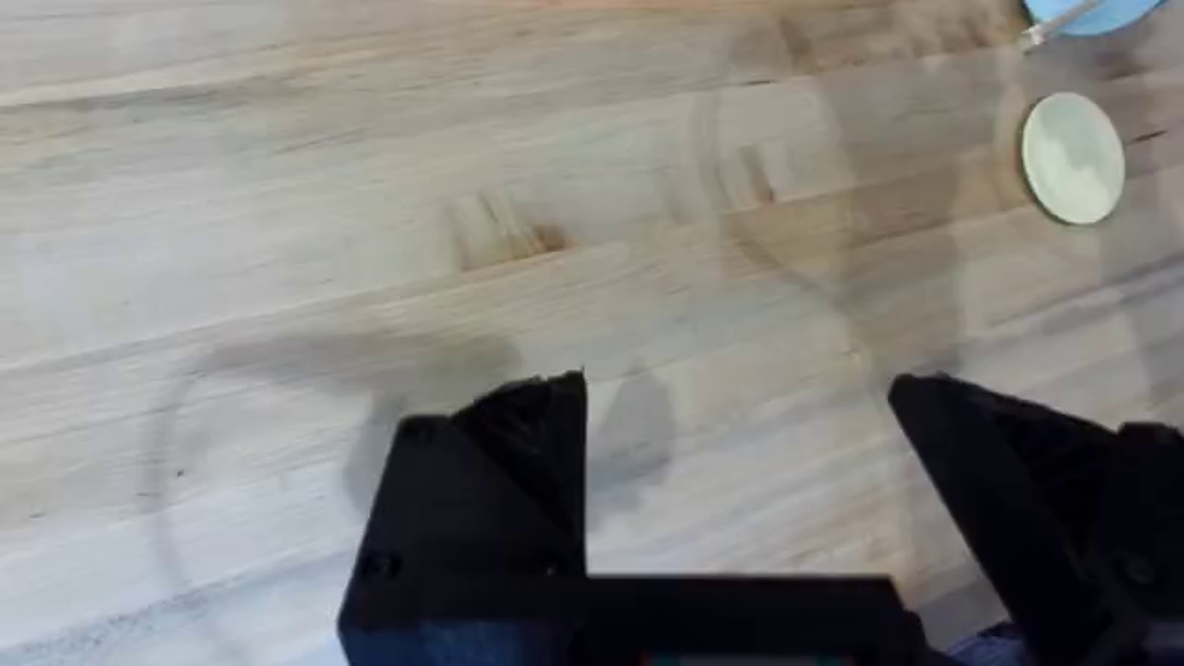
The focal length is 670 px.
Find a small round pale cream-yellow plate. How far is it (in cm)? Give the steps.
Position in the image: (1075, 160)
Edge pixels: (1073, 93), (1073, 222)
Apparent size = 222 - 93 = 129 px
True size: about 11.4 cm
Depth = focal length * true size / apparent size = 670 * 11.4 / 129 = 59.2 cm
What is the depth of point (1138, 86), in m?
0.62
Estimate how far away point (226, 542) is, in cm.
37.4
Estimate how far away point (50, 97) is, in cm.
36.5
